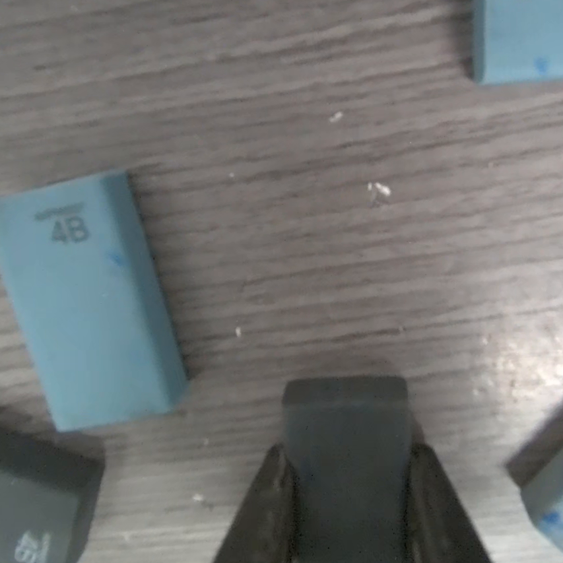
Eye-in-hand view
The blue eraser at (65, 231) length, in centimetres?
4.2
